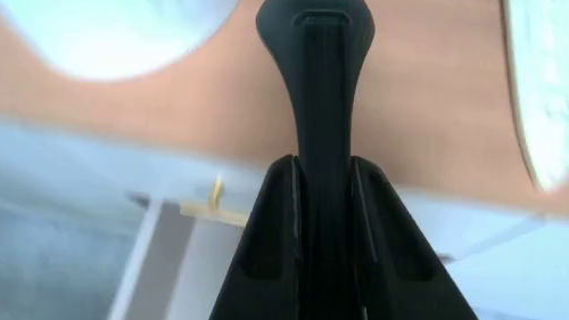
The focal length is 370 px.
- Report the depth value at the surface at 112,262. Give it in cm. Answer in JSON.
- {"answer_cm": 96.6}
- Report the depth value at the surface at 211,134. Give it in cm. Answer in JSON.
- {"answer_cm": 22.6}
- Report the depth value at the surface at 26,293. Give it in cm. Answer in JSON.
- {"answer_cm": 94.9}
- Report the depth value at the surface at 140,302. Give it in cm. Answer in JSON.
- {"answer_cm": 47.3}
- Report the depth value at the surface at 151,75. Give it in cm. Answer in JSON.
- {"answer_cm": 24.4}
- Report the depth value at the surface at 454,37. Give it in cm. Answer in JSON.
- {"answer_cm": 26.0}
